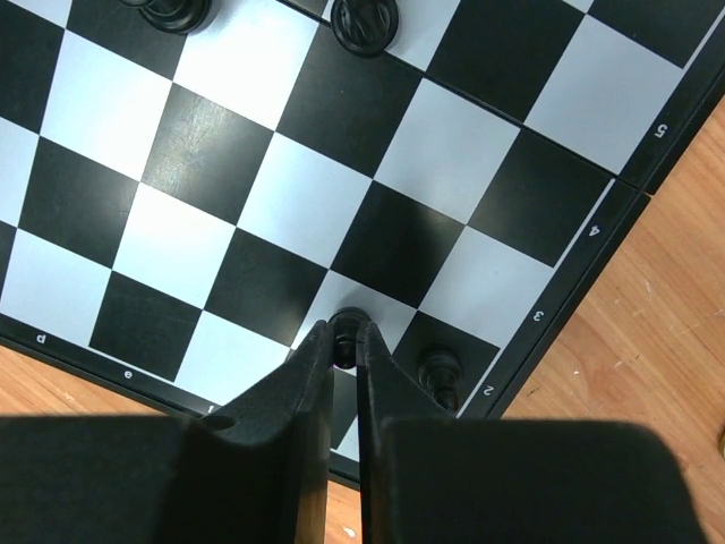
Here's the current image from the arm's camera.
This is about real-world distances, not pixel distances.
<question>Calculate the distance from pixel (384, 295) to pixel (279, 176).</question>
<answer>A straight line from pixel (384, 295) to pixel (279, 176) would be 4.9 cm long.</answer>
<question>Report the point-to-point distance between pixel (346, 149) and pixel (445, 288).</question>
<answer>The vector from pixel (346, 149) to pixel (445, 288) has a length of 5.3 cm.</answer>
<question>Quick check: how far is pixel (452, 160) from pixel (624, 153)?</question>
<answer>A straight line from pixel (452, 160) to pixel (624, 153) would be 5.0 cm long.</answer>
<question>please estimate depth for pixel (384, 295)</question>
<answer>Seen from the camera, pixel (384, 295) lies at a depth of 15.7 cm.</answer>
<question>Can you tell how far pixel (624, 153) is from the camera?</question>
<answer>The picture puts pixel (624, 153) at a depth of 13.9 cm.</answer>
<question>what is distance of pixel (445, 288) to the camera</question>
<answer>The distance between the lens and pixel (445, 288) is 15.6 cm.</answer>
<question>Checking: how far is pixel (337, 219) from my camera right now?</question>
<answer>From where the picture was taken, pixel (337, 219) is about 14.9 cm away.</answer>
